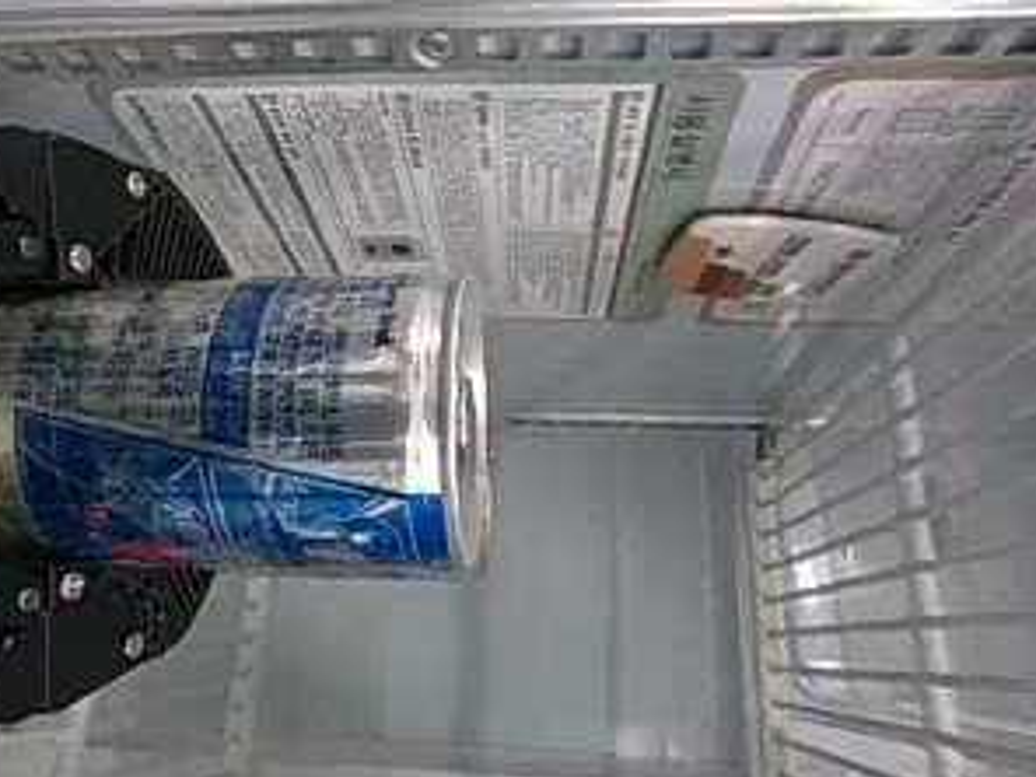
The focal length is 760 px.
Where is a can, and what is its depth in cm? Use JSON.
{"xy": [208, 425], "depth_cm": 12.7}
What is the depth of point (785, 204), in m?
0.224
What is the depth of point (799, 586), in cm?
36.4
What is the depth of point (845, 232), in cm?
22.8
